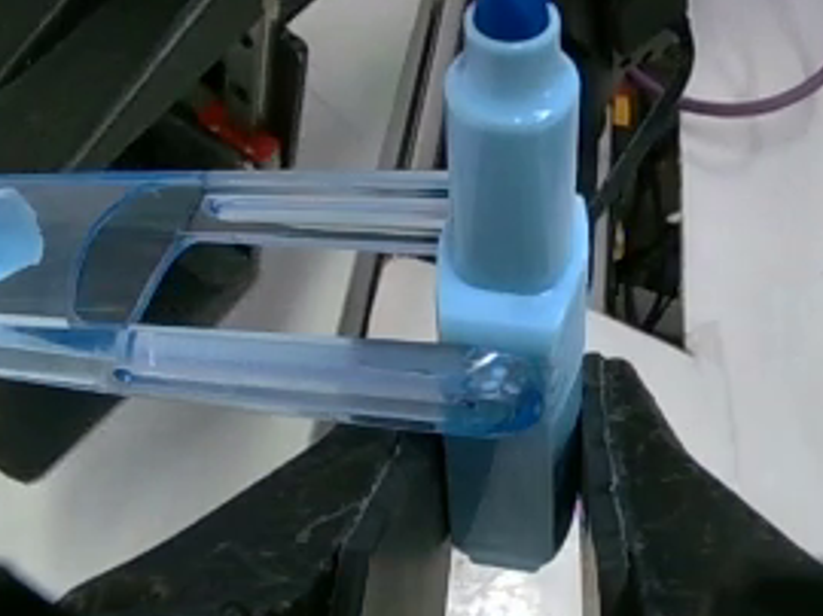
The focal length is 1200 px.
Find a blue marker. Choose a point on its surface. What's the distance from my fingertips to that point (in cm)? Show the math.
Where the fingertips would meet: at (515, 379), depth ~ 14.9 cm
Blue marker: at (513, 263), depth ~ 10.0 cm
Ahead = object depth - fingertip depth = 10.0 - 14.9 = -4.9 cm
Right of the fingertips ~ 0.2 cm
Down from the fingertips ~ -1.5 cm
Distance = sqrt(ahead**2 + right**2 + down**2) = sqrt((-4.9)**2 + 0.2**2 + (-1.5)**2) = 5.1 cm
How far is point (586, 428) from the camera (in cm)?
11.6
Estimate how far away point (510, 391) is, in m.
0.104
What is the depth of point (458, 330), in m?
0.104
